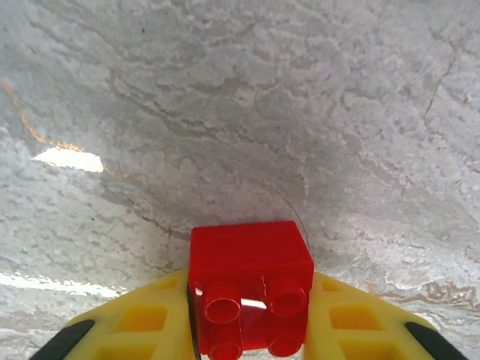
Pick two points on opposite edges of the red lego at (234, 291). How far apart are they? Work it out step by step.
Actual size ≈ 3.1 cm
Opposite edges: (191, 295), (310, 286)
Size in pixels = √((310 - 191)² + (295 - 286)²) = 119 px
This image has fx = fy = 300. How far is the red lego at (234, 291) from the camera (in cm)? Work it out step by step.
Distance from the camera = focal length · actual size / size in pixels = 300 · 3.1 / 119 = 7.8 cm
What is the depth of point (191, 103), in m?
0.073
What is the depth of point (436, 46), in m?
0.076
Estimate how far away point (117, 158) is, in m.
0.075
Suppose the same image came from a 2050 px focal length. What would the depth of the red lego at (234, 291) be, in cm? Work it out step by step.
Distance from the camera = focal length · actual size / size in pixels = 2050 · 3.1 / 119 = 53.4 cm
